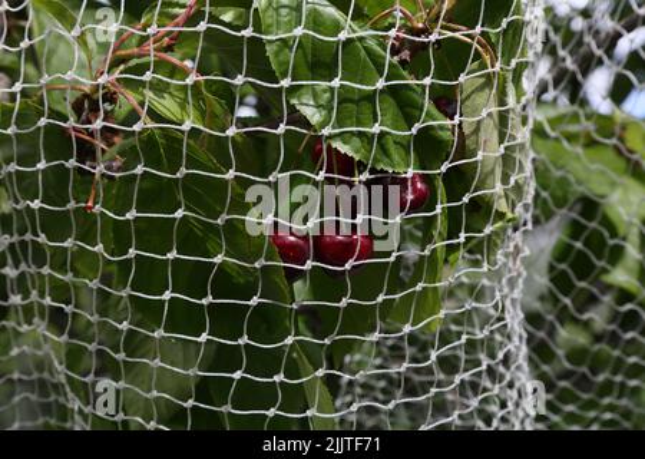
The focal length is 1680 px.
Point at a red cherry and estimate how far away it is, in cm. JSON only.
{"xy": [343, 248], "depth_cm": 66.2}
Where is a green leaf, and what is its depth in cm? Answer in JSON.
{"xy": [187, 235], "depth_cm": 67.5}
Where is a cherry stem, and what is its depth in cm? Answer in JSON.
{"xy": [155, 56], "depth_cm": 65.9}
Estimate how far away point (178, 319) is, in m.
0.687
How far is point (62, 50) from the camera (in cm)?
75.8
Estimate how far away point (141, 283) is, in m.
0.685
